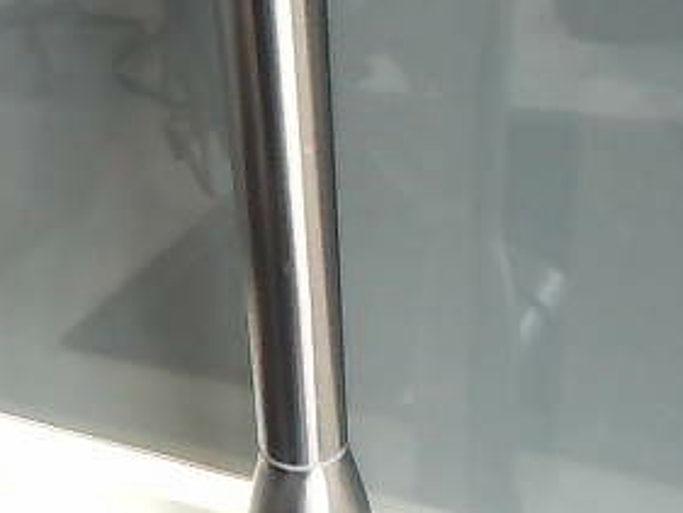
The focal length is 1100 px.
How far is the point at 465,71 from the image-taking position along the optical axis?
0.991ft

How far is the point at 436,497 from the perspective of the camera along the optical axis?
37.9 centimetres

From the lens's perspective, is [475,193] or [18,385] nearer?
[475,193]

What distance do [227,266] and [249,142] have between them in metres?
0.126

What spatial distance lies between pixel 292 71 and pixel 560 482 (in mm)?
183

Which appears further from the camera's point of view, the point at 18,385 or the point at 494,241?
the point at 18,385

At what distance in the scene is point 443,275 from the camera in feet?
1.099

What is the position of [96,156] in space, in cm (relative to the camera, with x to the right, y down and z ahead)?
(-8.1, -3.3, 36.7)

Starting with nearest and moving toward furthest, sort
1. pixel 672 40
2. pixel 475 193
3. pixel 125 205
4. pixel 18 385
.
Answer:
pixel 672 40
pixel 475 193
pixel 125 205
pixel 18 385

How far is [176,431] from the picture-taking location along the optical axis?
16.28 inches

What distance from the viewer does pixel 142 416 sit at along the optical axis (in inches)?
16.45

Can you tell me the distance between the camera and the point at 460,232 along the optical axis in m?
0.325

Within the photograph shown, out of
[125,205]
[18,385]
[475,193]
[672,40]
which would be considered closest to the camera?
[672,40]

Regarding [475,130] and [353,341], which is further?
[353,341]

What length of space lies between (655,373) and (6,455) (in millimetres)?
256

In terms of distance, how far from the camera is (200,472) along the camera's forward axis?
1.360ft

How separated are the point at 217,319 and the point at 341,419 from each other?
0.098m

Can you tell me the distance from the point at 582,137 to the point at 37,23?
17.3 cm

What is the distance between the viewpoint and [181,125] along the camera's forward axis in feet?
1.136

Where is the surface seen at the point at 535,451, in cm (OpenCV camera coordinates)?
(6.2, 6.2, 35.2)

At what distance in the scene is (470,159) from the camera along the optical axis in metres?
0.313

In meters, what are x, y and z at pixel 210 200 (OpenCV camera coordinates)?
(-0.042, -0.018, 0.355)

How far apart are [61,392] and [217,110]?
152 mm
